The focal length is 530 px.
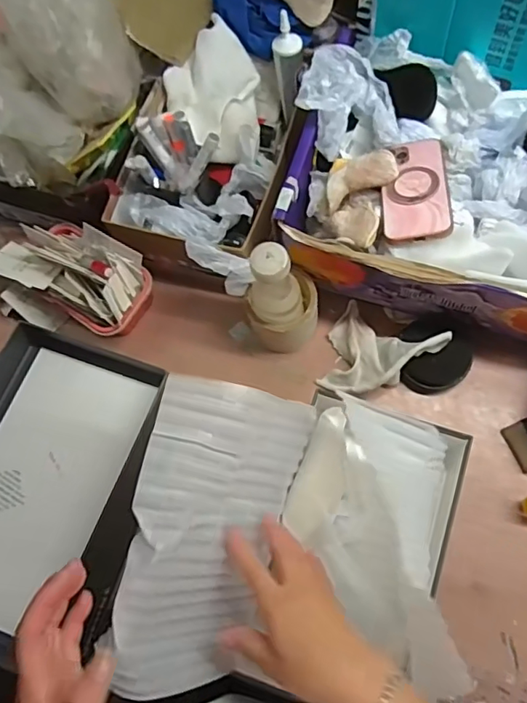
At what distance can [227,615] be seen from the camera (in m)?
0.49

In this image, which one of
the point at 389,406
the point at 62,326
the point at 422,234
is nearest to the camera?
the point at 422,234

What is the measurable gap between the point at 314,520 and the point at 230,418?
174 millimetres

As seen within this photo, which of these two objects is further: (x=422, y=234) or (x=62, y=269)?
(x=62, y=269)

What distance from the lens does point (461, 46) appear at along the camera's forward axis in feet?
2.05

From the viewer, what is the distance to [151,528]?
423 mm

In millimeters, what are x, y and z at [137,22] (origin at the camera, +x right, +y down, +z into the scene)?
(-169, -450, 753)

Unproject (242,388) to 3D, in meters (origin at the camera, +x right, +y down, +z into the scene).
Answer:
(-0.017, 0.034, 0.483)

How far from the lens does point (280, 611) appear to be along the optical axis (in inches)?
16.63

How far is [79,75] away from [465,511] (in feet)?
2.26

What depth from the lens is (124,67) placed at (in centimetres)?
70.6

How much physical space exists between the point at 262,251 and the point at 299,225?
0.427 feet

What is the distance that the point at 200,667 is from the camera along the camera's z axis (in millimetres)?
472

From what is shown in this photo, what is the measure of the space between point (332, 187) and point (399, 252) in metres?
0.11

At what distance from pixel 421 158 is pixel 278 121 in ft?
0.78

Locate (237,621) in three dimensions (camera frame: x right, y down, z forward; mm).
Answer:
(-23, 250, 493)

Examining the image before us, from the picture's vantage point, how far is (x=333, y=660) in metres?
0.39

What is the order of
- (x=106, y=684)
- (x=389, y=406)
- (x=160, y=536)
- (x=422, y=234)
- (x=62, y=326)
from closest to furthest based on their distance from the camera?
1. (x=106, y=684)
2. (x=160, y=536)
3. (x=422, y=234)
4. (x=389, y=406)
5. (x=62, y=326)

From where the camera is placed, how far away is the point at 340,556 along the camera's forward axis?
572mm

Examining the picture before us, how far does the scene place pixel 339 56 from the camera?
0.64 metres

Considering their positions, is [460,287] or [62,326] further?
[62,326]

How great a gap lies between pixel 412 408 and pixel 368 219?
0.24m

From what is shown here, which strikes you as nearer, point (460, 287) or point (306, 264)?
point (460, 287)
